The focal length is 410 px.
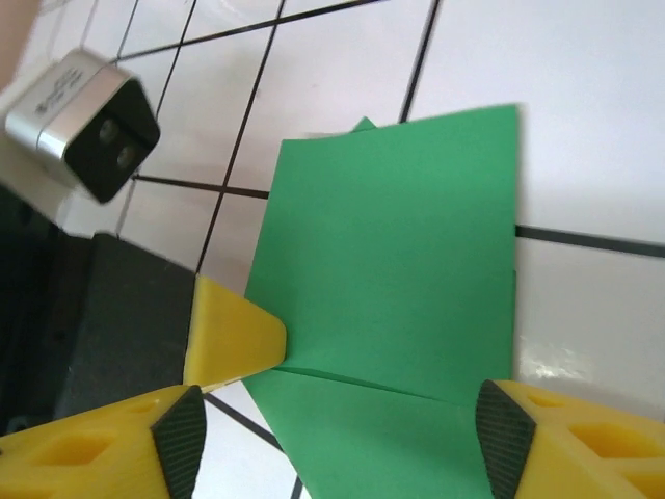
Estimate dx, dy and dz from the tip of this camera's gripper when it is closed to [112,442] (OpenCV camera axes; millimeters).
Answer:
(-38, -3, -26)

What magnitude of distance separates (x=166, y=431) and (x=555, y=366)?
0.103 m

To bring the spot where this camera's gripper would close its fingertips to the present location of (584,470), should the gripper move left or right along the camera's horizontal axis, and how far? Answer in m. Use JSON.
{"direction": "right", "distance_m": 0.034}

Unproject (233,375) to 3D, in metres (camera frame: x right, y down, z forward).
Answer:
(-0.031, 0.038, 0.129)

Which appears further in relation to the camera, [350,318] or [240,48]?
[240,48]

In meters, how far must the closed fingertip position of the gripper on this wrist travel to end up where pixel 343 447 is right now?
0.061

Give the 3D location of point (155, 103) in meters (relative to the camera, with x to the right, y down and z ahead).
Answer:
(-0.127, -0.108, 0.293)

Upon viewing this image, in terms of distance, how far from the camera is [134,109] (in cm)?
15.8

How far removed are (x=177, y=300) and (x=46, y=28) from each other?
571mm

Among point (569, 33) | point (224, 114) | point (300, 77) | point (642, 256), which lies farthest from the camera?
point (224, 114)

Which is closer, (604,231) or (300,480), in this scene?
(604,231)

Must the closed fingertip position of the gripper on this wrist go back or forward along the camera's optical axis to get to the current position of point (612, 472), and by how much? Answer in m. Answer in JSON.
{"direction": "back", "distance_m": 0.036}

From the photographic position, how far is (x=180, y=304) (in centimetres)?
12.3

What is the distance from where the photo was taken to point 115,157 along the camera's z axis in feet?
0.533

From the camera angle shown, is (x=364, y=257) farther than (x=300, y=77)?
No

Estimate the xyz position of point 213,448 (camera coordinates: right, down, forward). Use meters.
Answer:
(-0.054, 0.088, 0.184)

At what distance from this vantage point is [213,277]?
211 mm

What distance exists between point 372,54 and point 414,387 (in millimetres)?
142

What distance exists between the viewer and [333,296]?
163mm

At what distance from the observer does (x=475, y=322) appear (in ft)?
0.425

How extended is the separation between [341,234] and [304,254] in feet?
0.063

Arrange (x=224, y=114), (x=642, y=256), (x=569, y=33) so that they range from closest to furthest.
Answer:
(x=642, y=256), (x=569, y=33), (x=224, y=114)

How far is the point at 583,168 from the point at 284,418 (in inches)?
5.38

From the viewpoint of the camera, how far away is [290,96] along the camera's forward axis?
0.209m

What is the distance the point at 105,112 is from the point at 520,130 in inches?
5.68

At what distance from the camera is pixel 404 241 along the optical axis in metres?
0.151

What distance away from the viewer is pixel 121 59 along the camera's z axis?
34.8 centimetres
